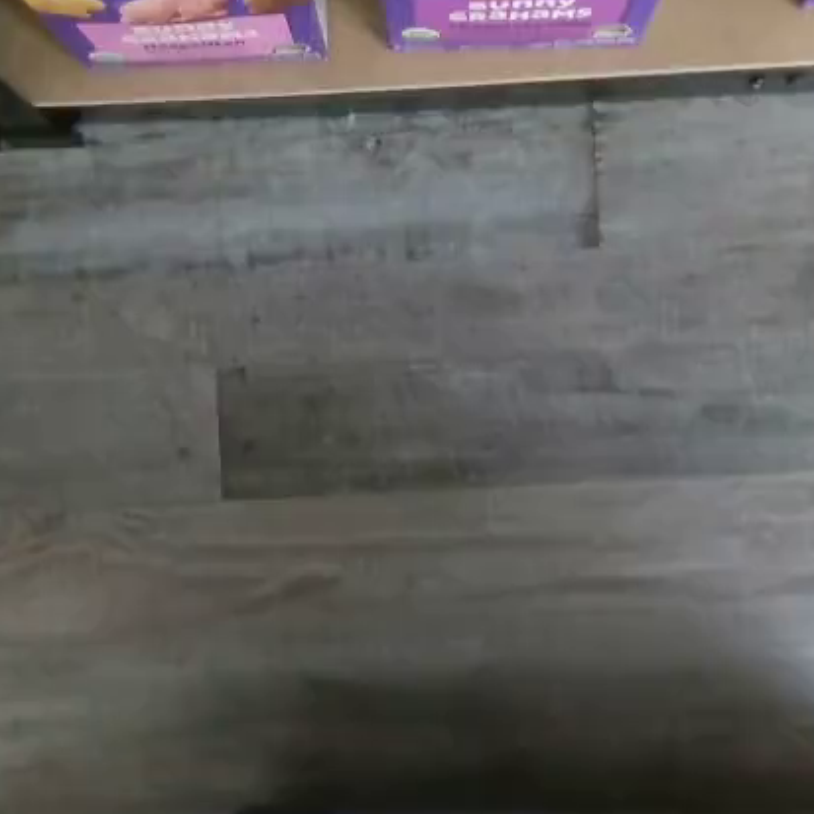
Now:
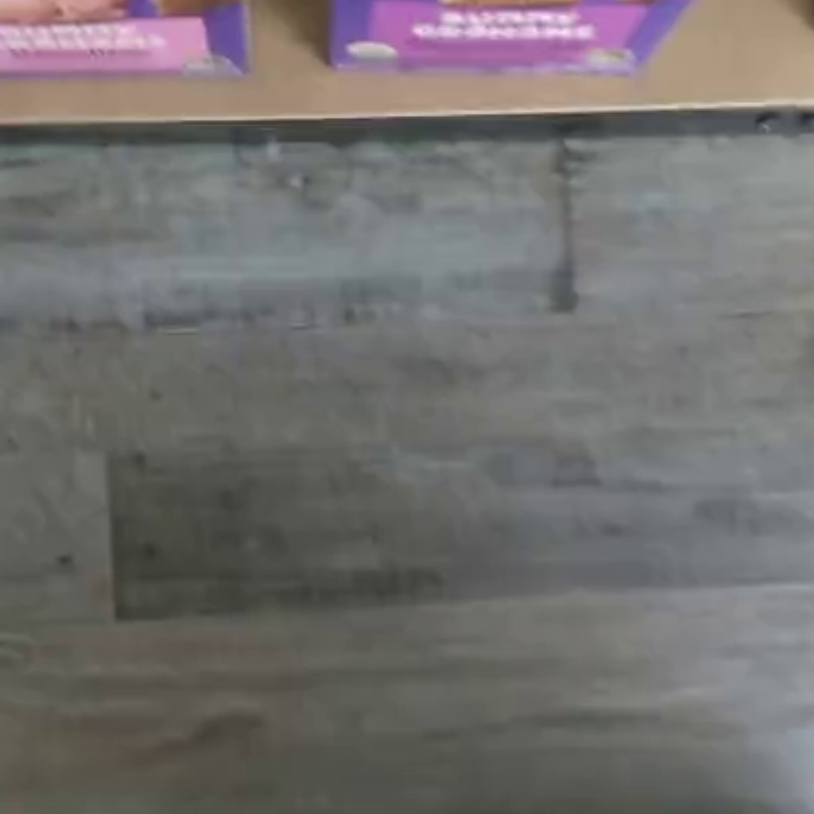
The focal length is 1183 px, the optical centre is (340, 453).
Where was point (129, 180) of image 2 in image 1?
[235, 147]
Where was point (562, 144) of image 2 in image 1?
[590, 107]
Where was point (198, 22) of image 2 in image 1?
[281, 17]
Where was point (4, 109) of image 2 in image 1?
[138, 91]
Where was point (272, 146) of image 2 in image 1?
[350, 116]
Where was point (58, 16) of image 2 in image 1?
[177, 17]
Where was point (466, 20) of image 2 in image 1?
[489, 7]
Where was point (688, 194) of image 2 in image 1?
[697, 147]
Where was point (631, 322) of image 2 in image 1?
[647, 255]
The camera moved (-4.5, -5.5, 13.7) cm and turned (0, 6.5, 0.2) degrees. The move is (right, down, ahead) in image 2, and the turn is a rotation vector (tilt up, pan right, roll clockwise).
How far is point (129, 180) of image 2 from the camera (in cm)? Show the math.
Match in image 1: (235, 147)
Lens distortion: small
Without the rotation = (235, 147) rotated by (0, -6.5, -0.2) degrees = (97, 142)
Parallax in y = 142 - 180 = -38 px
Pixels from centre = 142 - 453 = -311 px
Depth = (focal length * move down - pixels from centre * move ahead) / parallax = (1183 * (-5.5) - (-311) * 13.7) / (-38) = (-6506.5 - (-4260.7)) / (-38) = -2245.8 / (-38) = 59.1 cm
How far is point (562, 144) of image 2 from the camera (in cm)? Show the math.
Match in image 1: (590, 107)
Lens distortion: small
Without the rotation = (590, 107) rotated by (0, -6.5, -0.2) degrees = (451, 112)
Parallax in x = 451 - 562 = -111 px
Pixels from centre = 451 - 340 = 111 px
Depth = (focal length * move right - pixels from centre * move ahead) / parallax = (1183 * (-4.5) - 111 * 13.7) / (-111) = (-5323.5 - 1520.7) / (-111) = -6844.2 / (-111) = 61.7 cm
